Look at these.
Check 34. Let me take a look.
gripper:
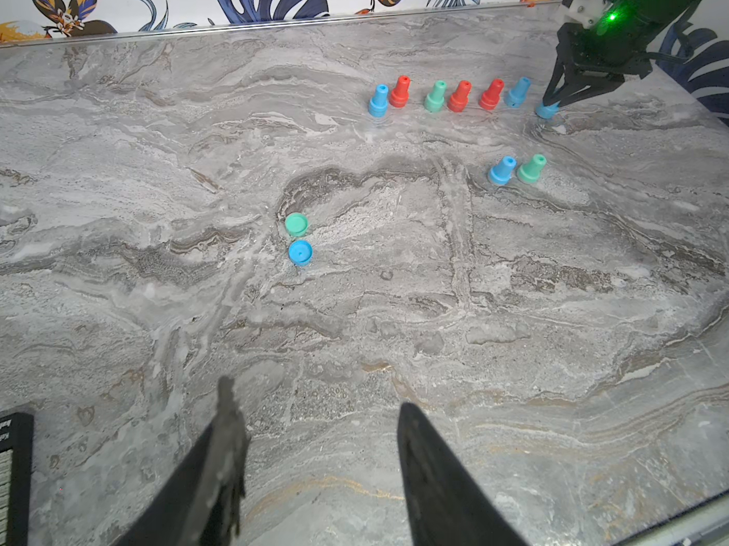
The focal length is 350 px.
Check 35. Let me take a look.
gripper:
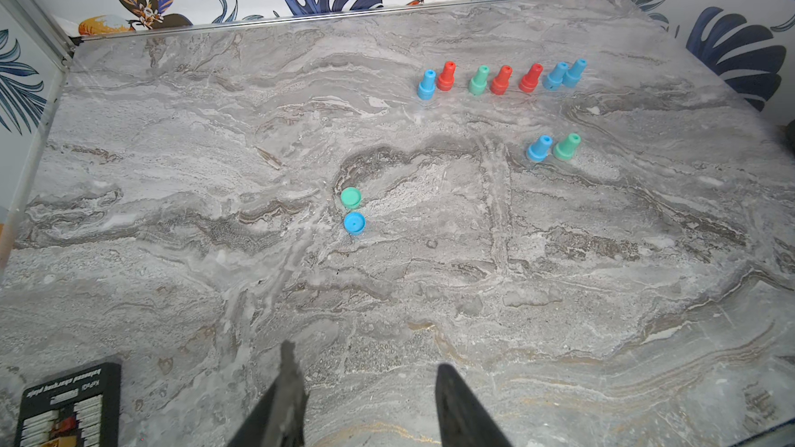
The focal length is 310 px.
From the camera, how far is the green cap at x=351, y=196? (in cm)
39.1

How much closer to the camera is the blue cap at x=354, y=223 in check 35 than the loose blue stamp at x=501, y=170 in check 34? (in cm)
7.1

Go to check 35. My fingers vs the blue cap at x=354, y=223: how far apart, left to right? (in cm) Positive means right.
-1.7

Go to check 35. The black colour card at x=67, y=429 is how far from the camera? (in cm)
25.2

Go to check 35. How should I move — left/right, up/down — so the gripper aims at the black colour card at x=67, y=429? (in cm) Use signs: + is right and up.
[-24.9, -17.8]

